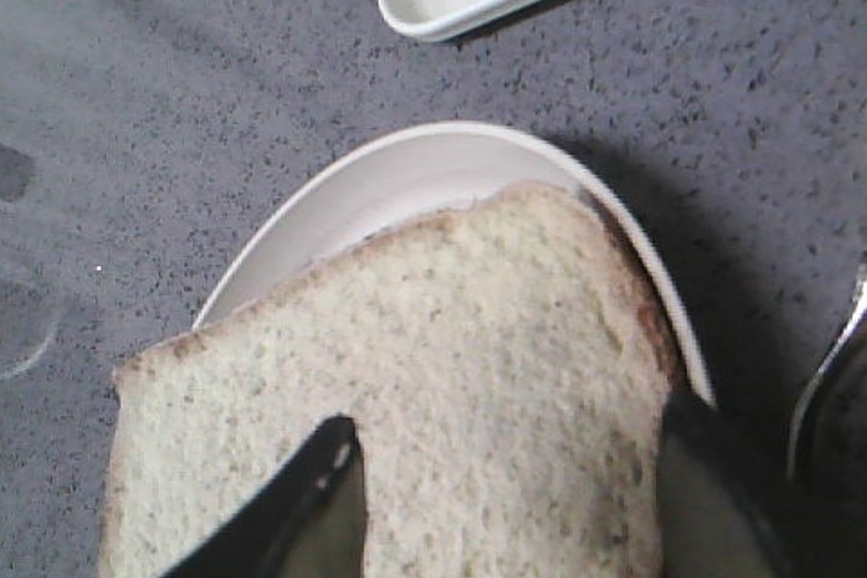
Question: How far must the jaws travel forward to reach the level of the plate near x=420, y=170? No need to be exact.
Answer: 12 cm

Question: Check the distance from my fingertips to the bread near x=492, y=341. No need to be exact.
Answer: 5 cm

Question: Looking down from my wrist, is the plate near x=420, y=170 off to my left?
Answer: yep

